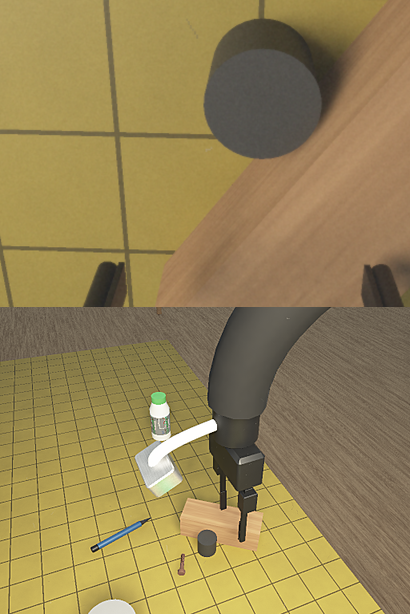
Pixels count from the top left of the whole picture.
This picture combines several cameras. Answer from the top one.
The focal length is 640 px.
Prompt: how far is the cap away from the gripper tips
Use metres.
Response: ~0.05 meters

